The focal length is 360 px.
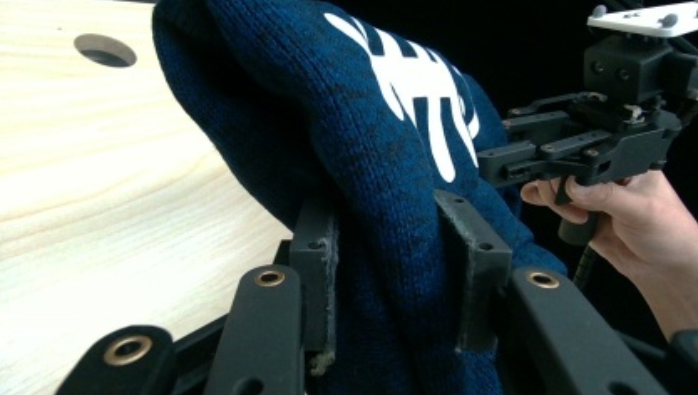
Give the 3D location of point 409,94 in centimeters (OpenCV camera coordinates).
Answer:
(2.1, -3.6, 12.7)

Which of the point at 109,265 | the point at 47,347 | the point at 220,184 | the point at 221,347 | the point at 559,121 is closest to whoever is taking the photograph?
the point at 221,347

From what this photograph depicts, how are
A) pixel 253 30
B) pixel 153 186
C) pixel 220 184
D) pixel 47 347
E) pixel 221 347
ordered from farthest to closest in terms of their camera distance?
pixel 220 184 > pixel 153 186 > pixel 47 347 > pixel 253 30 > pixel 221 347

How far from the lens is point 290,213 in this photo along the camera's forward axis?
11.1 centimetres

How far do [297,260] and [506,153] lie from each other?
17.7cm

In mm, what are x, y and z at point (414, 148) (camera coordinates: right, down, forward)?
(16, -12, 89)

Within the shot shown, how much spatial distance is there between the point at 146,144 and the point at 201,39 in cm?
25.2

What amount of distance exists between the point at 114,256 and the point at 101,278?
1.7 centimetres

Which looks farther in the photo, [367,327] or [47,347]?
[47,347]

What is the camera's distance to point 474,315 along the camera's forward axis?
77 mm

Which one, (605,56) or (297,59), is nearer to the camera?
(297,59)

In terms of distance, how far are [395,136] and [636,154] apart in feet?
0.656

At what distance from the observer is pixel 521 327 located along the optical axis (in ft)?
0.204

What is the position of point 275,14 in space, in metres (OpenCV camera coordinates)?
(-0.016, -0.040, 0.079)

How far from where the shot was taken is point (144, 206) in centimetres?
26.7

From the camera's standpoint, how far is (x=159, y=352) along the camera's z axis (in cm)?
5.4

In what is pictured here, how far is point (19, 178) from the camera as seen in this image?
0.234 metres

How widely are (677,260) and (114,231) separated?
0.401 metres

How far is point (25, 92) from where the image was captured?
0.276 m

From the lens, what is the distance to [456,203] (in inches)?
3.72

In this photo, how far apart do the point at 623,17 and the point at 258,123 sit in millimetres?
259

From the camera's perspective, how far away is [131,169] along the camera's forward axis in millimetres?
280

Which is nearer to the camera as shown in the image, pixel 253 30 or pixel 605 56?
pixel 253 30
